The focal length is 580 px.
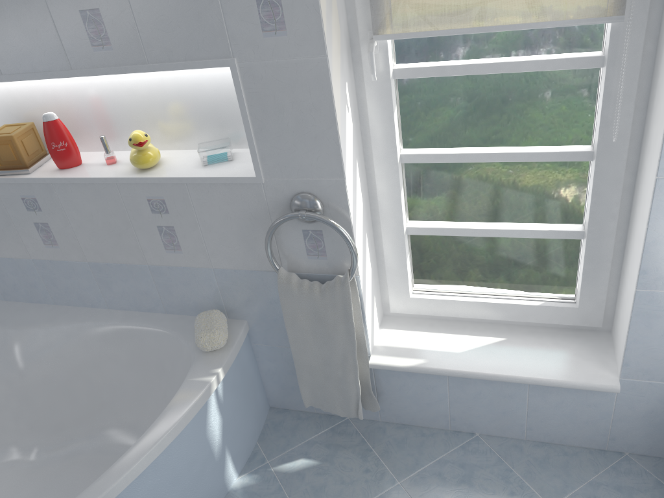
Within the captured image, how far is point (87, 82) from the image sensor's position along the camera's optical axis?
1.86m

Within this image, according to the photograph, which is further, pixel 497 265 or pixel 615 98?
pixel 497 265

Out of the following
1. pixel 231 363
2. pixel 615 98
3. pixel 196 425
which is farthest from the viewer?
pixel 231 363

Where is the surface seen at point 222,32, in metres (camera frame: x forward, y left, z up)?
(1.44, 0.28, 0.54)

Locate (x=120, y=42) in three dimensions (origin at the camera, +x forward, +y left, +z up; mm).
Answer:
(1533, 563, 550)

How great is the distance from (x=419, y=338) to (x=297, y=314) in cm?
45

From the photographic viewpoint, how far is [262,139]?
1.58 m

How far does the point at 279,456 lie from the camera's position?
205 centimetres

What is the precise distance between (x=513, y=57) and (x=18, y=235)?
1.77 m

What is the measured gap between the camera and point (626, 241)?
166cm

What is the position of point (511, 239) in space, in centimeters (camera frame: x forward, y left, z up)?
(178, -56, 3)

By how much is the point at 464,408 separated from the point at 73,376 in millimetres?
1434

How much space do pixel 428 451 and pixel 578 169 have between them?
1.06 m

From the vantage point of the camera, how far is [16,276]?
2.23 meters

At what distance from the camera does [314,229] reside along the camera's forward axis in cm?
171

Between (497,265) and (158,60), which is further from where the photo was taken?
(497,265)

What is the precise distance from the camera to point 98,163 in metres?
1.92

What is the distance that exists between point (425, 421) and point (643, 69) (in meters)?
1.31

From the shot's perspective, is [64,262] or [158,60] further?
[64,262]

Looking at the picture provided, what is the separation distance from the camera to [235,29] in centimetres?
143

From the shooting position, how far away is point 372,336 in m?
1.95

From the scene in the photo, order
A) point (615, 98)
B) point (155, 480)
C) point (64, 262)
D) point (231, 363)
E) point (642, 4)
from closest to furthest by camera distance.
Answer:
point (642, 4) < point (615, 98) < point (155, 480) < point (231, 363) < point (64, 262)

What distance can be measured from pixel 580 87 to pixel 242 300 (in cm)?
121
